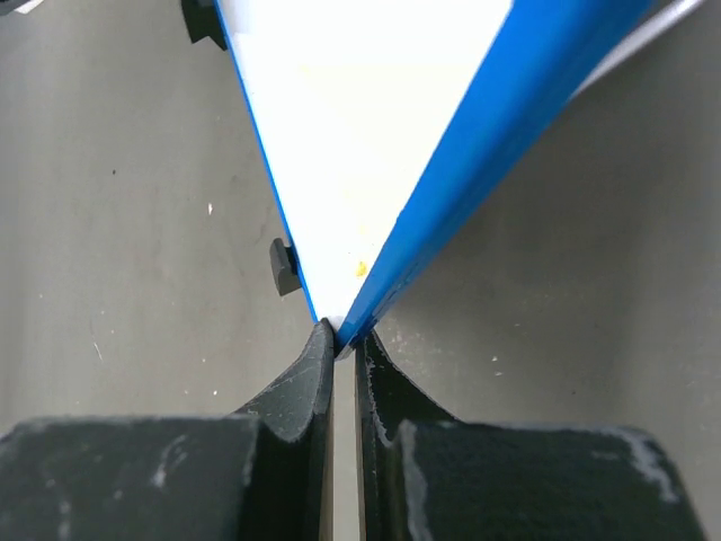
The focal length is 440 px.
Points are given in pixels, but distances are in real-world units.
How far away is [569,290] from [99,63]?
0.370 metres

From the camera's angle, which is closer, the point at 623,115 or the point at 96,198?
the point at 623,115

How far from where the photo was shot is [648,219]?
0.129 m

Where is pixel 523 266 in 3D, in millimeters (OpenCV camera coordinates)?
(56, -3, 151)

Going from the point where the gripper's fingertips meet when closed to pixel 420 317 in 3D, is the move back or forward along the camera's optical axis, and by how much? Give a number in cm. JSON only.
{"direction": "forward", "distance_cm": 2.6}

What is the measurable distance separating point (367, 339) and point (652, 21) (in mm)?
124

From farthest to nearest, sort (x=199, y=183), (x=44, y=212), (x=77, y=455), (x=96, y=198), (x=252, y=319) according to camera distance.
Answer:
(x=44, y=212) → (x=96, y=198) → (x=199, y=183) → (x=252, y=319) → (x=77, y=455)

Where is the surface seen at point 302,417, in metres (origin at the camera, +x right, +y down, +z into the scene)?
(-0.010, 0.025, 0.076)

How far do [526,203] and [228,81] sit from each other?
7.09 inches

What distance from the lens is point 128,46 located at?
0.308m

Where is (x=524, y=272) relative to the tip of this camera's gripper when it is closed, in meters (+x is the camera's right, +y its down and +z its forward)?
(0.060, -0.021, 0.002)

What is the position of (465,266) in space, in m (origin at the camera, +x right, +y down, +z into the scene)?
(0.039, -0.003, 0.163)

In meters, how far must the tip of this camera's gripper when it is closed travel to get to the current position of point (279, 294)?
0.067

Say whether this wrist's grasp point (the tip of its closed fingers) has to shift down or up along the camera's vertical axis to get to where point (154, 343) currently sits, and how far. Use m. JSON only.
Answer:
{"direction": "down", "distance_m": 0.026}

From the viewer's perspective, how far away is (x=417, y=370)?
6.94 inches

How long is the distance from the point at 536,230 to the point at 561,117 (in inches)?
1.46

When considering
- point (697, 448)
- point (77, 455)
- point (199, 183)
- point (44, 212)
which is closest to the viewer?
point (77, 455)

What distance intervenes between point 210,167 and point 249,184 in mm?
37

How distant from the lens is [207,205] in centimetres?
25.6

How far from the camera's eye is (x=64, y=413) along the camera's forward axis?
386mm

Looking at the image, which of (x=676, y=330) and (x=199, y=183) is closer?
(x=676, y=330)

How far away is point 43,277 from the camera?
41.0 centimetres

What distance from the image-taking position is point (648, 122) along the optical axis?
0.129 metres

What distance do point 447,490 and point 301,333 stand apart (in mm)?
186

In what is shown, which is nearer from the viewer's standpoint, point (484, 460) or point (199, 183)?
point (484, 460)

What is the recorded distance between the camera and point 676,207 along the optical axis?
0.411 feet

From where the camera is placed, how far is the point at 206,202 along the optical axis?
257mm
